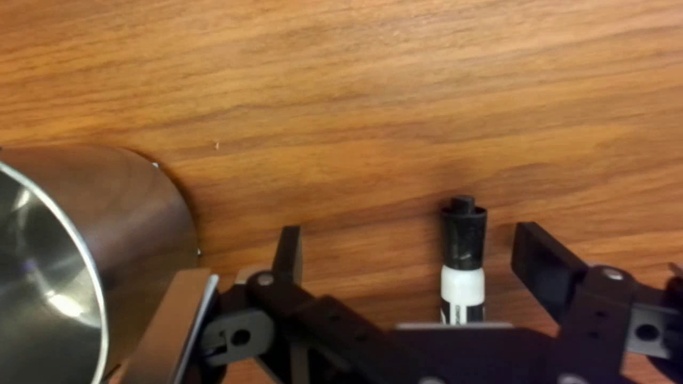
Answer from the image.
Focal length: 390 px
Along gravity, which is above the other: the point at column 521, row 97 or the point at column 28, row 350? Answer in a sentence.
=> The point at column 28, row 350 is higher.
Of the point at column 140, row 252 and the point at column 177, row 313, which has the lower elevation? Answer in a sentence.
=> It's the point at column 140, row 252.
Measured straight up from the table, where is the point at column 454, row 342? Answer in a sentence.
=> It's 0.090 m up.
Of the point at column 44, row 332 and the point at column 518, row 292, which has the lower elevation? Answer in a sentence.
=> It's the point at column 518, row 292.
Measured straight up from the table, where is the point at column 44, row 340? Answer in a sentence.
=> It's 0.026 m up.
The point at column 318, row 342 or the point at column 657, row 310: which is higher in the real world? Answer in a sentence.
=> The point at column 318, row 342 is higher.
